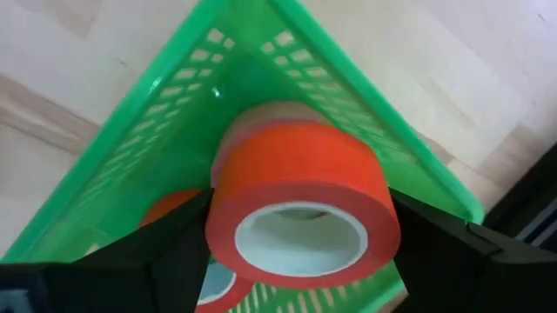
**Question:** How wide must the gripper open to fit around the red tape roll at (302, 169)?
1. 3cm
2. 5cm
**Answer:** 2. 5cm

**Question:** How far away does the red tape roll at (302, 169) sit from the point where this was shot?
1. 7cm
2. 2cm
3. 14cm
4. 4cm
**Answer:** 1. 7cm

